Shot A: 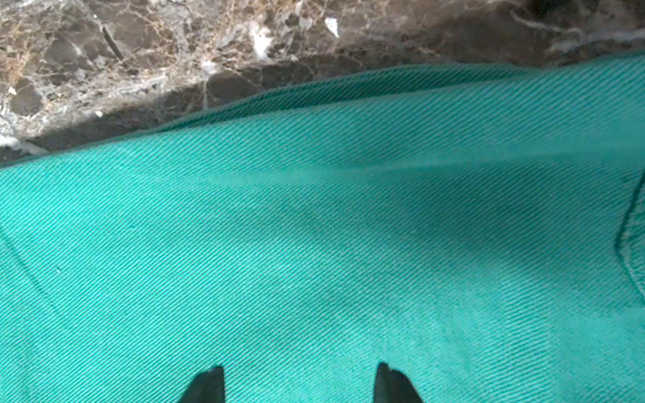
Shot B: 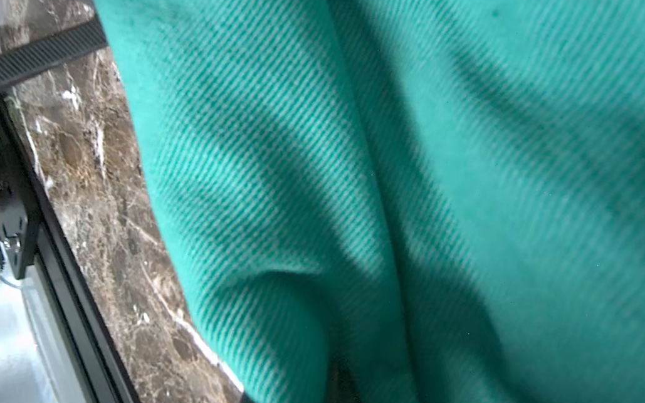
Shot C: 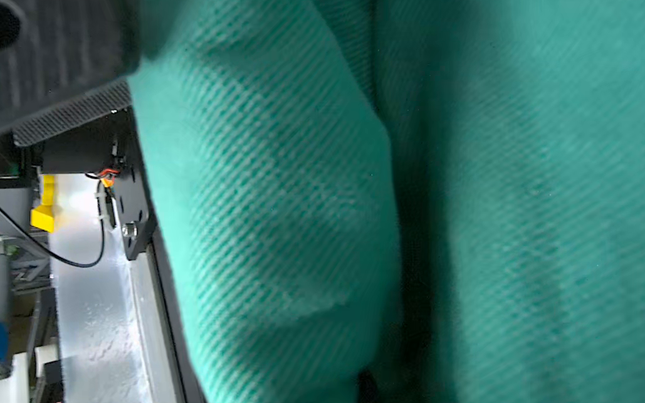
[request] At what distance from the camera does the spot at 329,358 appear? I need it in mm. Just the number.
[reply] 71
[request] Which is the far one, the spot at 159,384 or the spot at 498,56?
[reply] spot at 159,384
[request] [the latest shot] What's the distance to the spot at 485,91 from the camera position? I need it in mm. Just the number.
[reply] 64
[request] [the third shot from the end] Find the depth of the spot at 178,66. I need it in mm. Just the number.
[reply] 174
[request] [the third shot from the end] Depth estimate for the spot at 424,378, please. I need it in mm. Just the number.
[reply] 165
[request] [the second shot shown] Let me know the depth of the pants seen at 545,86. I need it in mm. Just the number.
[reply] 70
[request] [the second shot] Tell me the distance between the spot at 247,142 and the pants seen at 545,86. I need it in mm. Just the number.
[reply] 54
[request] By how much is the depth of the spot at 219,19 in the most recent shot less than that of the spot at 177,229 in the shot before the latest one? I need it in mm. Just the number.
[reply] 33
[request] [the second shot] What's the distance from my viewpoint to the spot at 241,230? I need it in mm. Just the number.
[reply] 84
